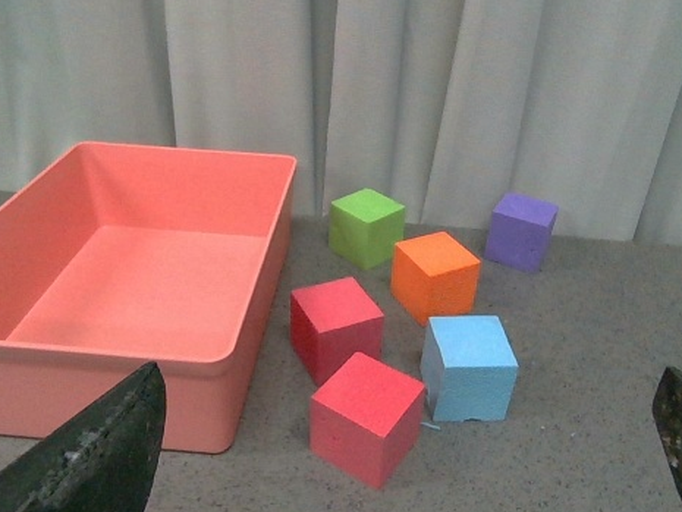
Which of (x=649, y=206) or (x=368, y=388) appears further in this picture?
(x=649, y=206)

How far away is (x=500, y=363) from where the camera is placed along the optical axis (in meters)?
0.43

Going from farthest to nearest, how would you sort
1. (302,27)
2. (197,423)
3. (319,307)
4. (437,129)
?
(437,129)
(302,27)
(319,307)
(197,423)

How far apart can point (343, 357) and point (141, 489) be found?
0.39 m

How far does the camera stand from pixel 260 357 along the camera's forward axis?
1.676 ft

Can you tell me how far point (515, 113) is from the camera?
25.61 inches

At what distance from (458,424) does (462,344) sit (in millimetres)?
65

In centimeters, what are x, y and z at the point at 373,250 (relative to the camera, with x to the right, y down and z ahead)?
(3.5, -0.6, 63.4)

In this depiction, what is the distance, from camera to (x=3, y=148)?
757 millimetres

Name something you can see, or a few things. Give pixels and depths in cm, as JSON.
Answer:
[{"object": "blue block", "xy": [470, 367], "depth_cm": 42.8}]

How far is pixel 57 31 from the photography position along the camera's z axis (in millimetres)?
654

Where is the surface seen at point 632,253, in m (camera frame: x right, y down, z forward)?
(0.353, -0.003, 0.700)

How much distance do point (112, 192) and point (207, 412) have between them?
1.237 ft

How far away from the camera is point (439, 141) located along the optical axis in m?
0.68

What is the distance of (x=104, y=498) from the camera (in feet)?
0.26

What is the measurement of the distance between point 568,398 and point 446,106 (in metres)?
0.34

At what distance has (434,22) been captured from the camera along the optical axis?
2.084 ft

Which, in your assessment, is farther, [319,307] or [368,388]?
[319,307]
